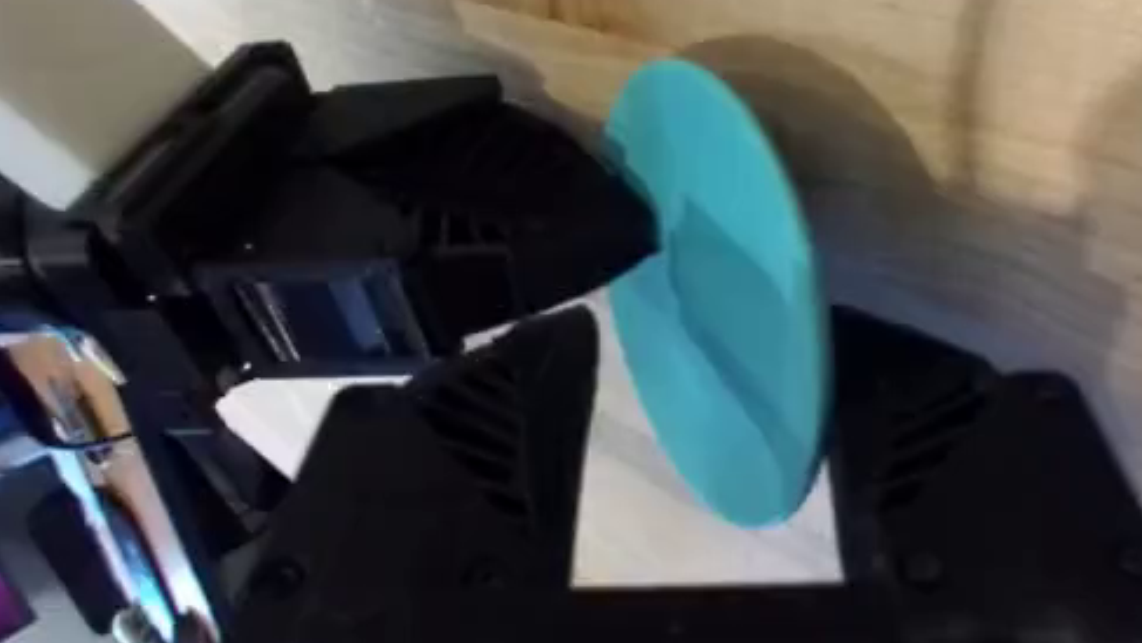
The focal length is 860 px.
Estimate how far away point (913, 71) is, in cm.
17.9
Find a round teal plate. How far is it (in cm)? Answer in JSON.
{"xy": [718, 303], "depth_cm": 20.8}
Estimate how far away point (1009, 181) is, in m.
0.18
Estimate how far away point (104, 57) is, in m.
0.21
